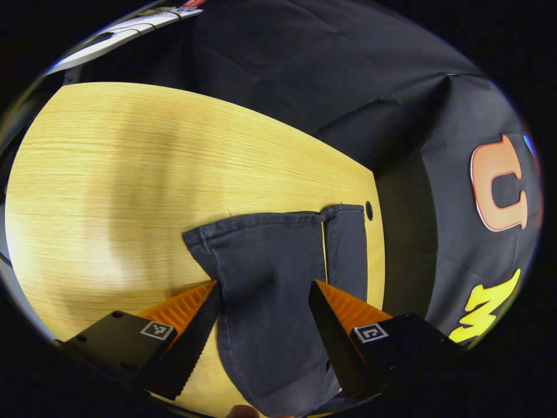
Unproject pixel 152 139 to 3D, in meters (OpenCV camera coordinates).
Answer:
(-0.107, -0.068, 0.122)

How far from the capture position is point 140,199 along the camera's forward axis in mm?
112

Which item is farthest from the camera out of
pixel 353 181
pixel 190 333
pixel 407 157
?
pixel 407 157

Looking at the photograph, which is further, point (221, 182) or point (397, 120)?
point (397, 120)

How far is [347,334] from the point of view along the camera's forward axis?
0.226 ft

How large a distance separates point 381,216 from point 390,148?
265 millimetres

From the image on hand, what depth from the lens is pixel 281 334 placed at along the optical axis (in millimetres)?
173

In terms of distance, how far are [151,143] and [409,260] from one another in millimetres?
669

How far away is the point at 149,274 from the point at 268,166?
0.179m

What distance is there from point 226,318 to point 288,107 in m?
0.662

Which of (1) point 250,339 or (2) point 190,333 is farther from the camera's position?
(1) point 250,339

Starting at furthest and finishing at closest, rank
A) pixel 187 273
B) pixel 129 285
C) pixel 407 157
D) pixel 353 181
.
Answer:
pixel 407 157 → pixel 353 181 → pixel 187 273 → pixel 129 285

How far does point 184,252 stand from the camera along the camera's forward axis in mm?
131

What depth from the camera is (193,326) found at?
0.251 ft

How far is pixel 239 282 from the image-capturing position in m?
0.157

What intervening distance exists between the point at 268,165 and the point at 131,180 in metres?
0.150

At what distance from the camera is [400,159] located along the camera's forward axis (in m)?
0.495

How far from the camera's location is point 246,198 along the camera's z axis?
18.6cm

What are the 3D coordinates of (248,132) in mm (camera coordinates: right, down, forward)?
(-35, -103, 202)

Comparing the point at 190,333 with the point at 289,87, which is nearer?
the point at 190,333

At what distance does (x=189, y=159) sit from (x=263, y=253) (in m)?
0.126

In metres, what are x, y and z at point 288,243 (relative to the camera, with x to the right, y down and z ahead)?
(0.011, 0.045, 0.210)

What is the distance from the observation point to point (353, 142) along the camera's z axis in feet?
2.033
